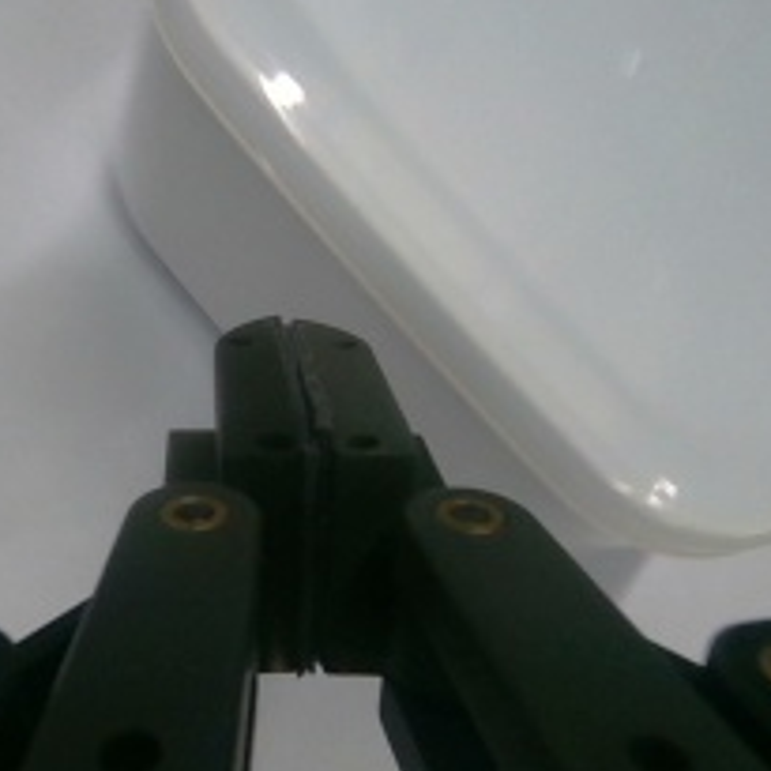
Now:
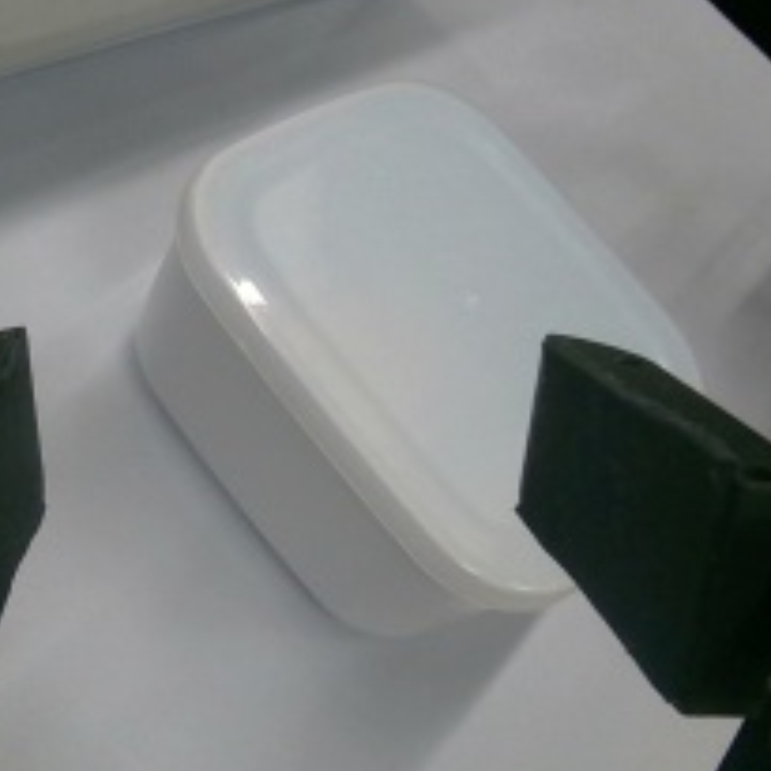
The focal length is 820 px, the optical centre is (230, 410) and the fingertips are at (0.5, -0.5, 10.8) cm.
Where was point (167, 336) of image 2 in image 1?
[157, 158]
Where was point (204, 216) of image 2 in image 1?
out of view
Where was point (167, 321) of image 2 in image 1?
[155, 136]
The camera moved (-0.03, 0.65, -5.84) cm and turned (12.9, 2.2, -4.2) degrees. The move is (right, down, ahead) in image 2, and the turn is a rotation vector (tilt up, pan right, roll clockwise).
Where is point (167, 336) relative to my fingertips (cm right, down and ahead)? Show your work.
Match in image 1: (157, 158)
Lens distortion: small
Corrected for the turn = (157, 158) rotated by (-12.9, -2.2, 4.2) degrees = (140, 344)
Shift in x = 140 − 167 = -27 px
Pixels from centre = 140 − 230 = -90 px
Depth = (focal length × move right − pixels from centre × move ahead) / shift = (820 × (-0.03) − (-90) × (-5.84)) / (-27) = (-24.6 − 525.6) / (-27) = -550.2 / (-27) = 20.4 cm
Right of the camera = (x − centre x) × depth / focal length = (167 − 230) × 20.4 / 820 = -1.6 cm
Down from the camera = (y − centre y) × depth / focal length = (336 − 410) × 20.4 / 820 = -1.8 cm
From the fingertips = (right, down, depth) − fingertips = (-1.6, -1.8, 20.4) − (0.5, -0.5, 10.8) = (-2.1, -1.3, 9.6) cm
Between the fingers? no
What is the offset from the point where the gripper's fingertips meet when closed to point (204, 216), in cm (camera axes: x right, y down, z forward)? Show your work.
Match in image 1: out of view, so can't triangulate
Depth ≈ 17.3 cm
Right of the camera = (x − centre x) × depth / focal length = (204 − 230) × 17.3 / 820 = -0.5 cm
Down from the camera = (y − centre y) × depth / focal length = (216 − 410) × 17.3 / 820 = -4.1 cm
From the fingertips = (right, down, depth) − fingertips = (-0.5, -4.1, 17.3) − (0.5, -0.5, 10.8) = (-1.0, -3.6, 6.5) cm
Between the fingers? no
